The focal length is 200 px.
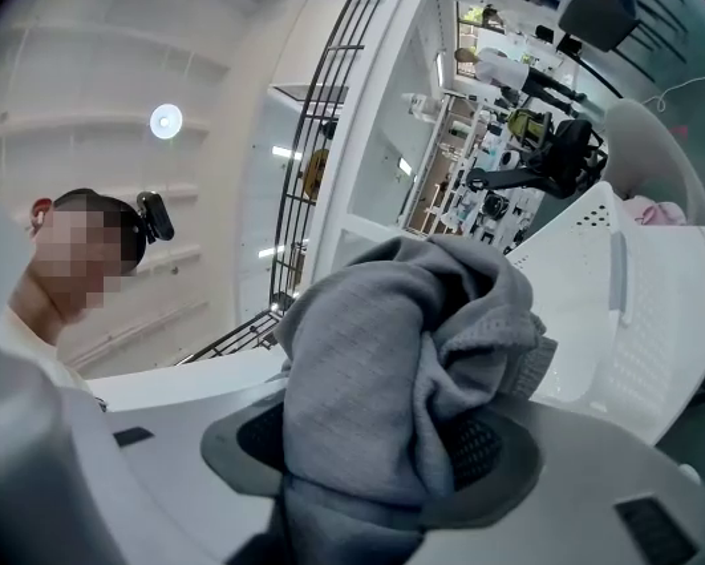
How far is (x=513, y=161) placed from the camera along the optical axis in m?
1.824

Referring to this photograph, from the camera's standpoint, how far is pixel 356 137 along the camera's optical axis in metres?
2.384

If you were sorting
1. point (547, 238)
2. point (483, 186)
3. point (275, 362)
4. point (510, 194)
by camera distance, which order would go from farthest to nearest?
point (510, 194) > point (275, 362) > point (483, 186) > point (547, 238)

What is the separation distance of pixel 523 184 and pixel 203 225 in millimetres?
6164

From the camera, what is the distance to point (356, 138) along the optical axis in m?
2.390

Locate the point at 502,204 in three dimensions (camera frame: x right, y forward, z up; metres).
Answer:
(1.882, 2.045, 0.997)

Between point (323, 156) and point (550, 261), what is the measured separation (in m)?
3.642

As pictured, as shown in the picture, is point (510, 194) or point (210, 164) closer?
point (510, 194)

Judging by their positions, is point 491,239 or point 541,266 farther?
point 491,239

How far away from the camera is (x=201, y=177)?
3973 millimetres

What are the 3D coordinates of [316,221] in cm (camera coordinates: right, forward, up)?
(-54.7, 294.6, 92.1)

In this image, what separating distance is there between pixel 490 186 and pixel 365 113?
2073 millimetres

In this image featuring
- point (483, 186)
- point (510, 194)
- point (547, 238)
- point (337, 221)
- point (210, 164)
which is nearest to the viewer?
point (547, 238)

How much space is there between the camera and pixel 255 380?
1346 millimetres

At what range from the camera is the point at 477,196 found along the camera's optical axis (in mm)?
2105

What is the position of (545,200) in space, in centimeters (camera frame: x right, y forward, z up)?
(234.3, 173.1, 101.8)

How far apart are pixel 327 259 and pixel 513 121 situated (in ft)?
9.683

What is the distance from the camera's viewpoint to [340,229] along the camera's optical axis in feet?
9.641

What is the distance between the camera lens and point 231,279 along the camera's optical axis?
4.766m

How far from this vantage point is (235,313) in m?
5.228

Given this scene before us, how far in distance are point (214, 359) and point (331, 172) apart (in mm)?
2602

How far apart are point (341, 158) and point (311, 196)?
98.7 centimetres

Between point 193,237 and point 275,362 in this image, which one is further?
point 193,237
